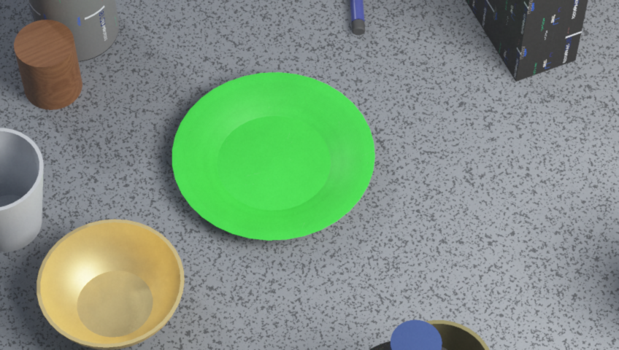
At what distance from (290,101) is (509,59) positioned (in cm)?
19.4

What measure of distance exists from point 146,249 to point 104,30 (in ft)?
0.72

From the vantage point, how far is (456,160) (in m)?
1.44

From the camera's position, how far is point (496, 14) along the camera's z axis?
1.47 metres

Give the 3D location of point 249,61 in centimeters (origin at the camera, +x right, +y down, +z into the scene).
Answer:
(-5.3, -10.0, 149.7)

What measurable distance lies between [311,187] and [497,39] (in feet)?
0.72

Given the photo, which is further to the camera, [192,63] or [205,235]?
[192,63]

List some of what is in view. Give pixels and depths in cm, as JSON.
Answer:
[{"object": "bowl", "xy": [110, 284], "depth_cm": 137.0}, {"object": "plate", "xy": [273, 156], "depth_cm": 143.7}]

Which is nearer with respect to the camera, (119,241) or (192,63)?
(119,241)

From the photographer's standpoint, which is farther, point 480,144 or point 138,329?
point 480,144

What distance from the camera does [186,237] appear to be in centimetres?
139.8

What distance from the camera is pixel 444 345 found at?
1.26 meters

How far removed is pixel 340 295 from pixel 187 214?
0.484 feet

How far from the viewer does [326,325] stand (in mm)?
1353

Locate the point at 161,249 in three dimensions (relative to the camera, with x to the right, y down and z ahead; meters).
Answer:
(-0.117, 0.059, 1.357)

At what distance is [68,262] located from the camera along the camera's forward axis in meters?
1.36

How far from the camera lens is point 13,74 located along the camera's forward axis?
1.49 m

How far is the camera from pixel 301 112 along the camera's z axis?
1.46 meters
